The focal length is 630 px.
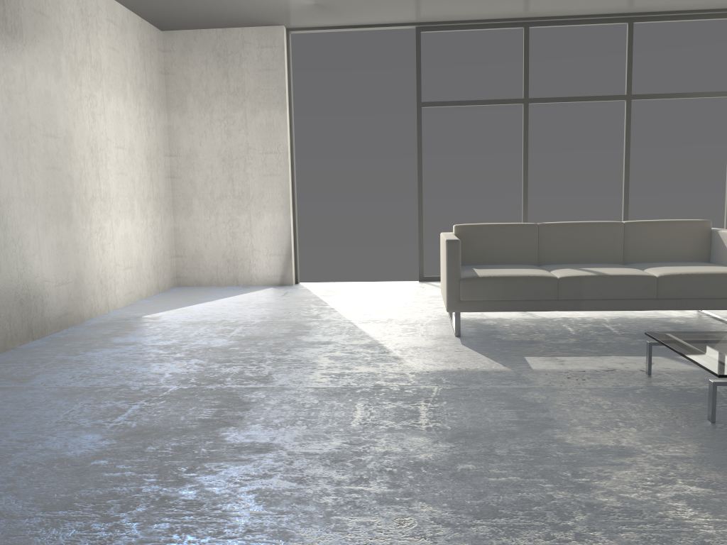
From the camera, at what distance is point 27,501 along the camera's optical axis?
182 cm

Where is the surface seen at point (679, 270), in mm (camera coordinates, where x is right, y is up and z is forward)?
(1873, 11, 3737)

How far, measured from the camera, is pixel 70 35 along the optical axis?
14.6ft

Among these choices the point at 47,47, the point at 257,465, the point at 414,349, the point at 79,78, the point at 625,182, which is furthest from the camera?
the point at 625,182

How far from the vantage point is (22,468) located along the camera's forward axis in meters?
2.05

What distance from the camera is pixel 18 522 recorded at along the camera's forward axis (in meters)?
1.70

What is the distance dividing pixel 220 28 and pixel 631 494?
5.60 m

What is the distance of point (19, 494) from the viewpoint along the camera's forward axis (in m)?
1.86

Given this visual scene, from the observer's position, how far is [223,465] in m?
2.04

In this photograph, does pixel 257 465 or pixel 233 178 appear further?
pixel 233 178

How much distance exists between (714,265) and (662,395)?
1.69 m

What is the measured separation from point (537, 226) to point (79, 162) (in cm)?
328

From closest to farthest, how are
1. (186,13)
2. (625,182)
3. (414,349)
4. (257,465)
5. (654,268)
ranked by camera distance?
(257,465), (414,349), (654,268), (186,13), (625,182)

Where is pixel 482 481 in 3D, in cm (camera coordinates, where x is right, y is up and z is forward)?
(36, -63, 188)

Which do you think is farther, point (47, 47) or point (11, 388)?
point (47, 47)

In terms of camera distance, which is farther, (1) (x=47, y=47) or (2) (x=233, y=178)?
(2) (x=233, y=178)

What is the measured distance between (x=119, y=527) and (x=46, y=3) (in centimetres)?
380

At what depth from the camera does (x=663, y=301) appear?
3.70 meters

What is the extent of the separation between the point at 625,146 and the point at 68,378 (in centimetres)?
523

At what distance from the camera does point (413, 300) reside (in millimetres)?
5201

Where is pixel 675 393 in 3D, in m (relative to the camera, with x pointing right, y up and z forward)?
(1.32, -0.51, 2.66)

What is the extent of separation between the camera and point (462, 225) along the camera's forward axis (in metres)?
4.33

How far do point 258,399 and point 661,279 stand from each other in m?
2.45
